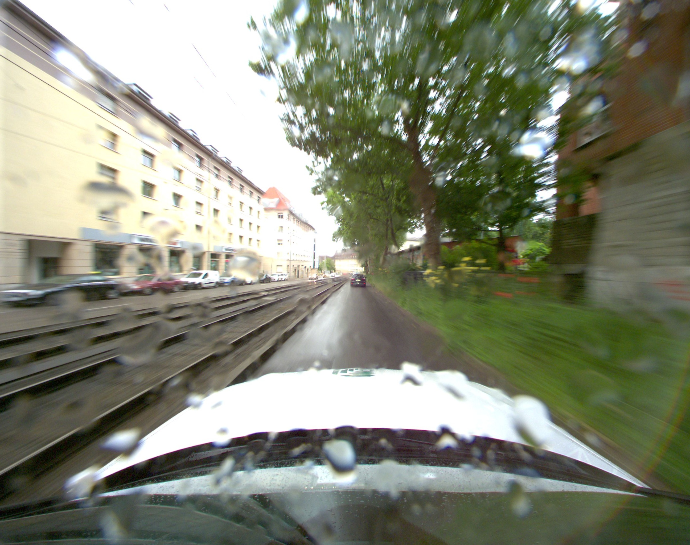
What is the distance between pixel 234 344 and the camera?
6.60 metres

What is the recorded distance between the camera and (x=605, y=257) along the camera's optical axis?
7.70 m

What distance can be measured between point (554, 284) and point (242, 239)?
42.3 m

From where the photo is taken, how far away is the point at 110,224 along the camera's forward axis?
794 inches

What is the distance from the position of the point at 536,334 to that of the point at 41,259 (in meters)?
28.7

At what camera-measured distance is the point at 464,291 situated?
6869mm

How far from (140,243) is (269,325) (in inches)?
864

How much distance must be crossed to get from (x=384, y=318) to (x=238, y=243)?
37.7 metres

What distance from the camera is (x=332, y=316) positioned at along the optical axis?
395 inches

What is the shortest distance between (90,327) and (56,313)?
503cm

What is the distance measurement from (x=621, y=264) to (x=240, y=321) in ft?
38.7

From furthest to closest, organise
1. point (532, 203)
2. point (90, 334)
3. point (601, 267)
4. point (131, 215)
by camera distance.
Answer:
point (131, 215), point (532, 203), point (601, 267), point (90, 334)

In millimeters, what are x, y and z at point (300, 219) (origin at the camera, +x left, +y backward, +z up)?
(13663, -72032, 14146)

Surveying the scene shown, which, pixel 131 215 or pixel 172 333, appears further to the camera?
pixel 131 215

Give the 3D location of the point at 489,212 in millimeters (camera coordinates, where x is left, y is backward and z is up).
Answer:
(-10108, -18748, 4208)

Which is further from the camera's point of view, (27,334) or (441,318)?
(27,334)

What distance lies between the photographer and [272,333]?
25.1 ft

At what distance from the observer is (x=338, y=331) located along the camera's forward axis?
7.69 meters

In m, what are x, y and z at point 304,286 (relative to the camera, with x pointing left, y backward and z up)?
(4.92, -27.92, -1.67)

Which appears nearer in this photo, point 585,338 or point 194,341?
point 585,338

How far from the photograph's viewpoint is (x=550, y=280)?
11954mm

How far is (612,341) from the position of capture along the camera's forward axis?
3738mm

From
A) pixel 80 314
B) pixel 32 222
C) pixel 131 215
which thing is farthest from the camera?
pixel 131 215
